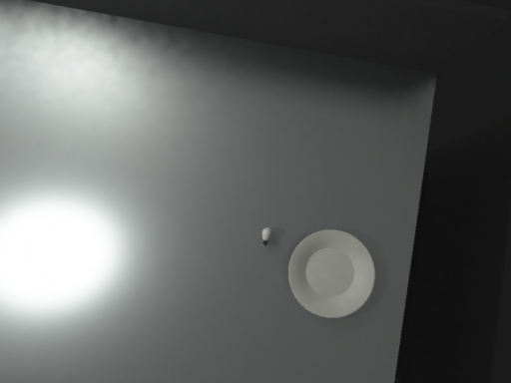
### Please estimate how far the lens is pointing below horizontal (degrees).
About 84 deg.

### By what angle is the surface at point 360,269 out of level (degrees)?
About 22 deg.

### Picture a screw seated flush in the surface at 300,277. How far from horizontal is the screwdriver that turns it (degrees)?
About 68 deg.

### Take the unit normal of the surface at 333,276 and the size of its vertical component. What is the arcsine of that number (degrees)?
About 90 deg.

